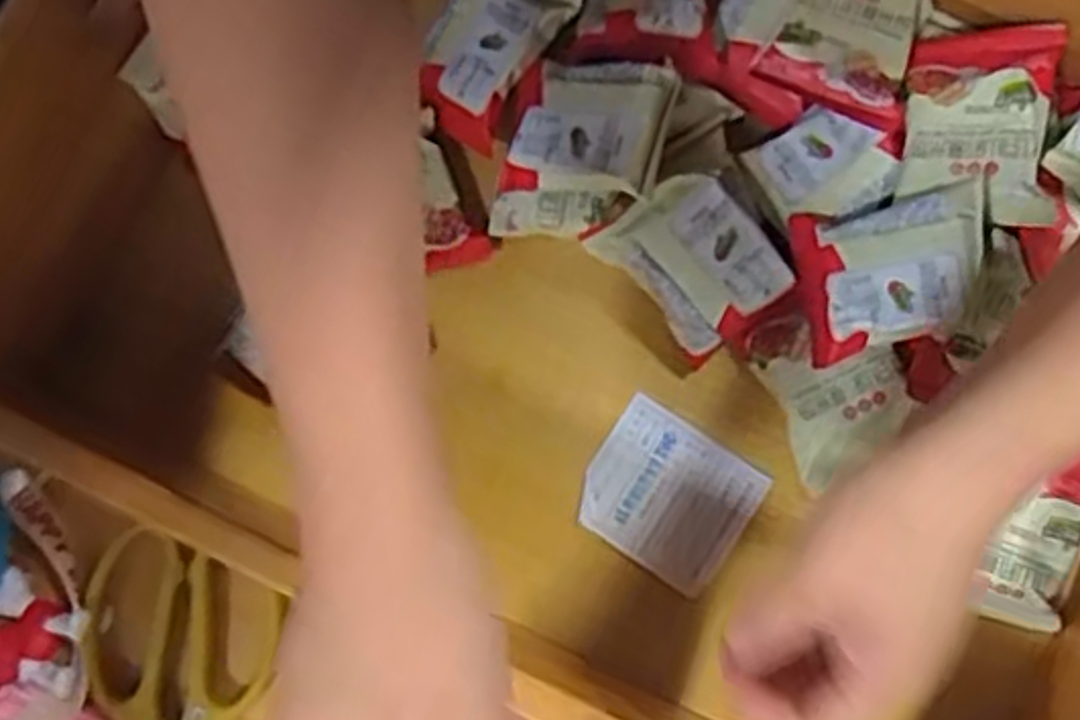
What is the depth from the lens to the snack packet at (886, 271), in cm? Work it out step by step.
Opposite edges: (799, 289), (985, 246)
Real size across the view ≈ 8.6 cm
Size in pixels = √((985 - 799)² + (289 - 246)²) = 191 px
Focal length ≈ 1170 px
Depth = focal length × real size / size in pixels = 1170 × 8.6 / 191 = 52.7 cm
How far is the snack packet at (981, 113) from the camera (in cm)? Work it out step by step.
Opposite edges: (1003, 25), (1003, 228)
Real size across the view ≈ 9.3 cm
Size in pixels = 228 - 25 = 203 px
Depth = focal length × real size / size in pixels = 1170 × 9.3 / 203 = 53.6 cm
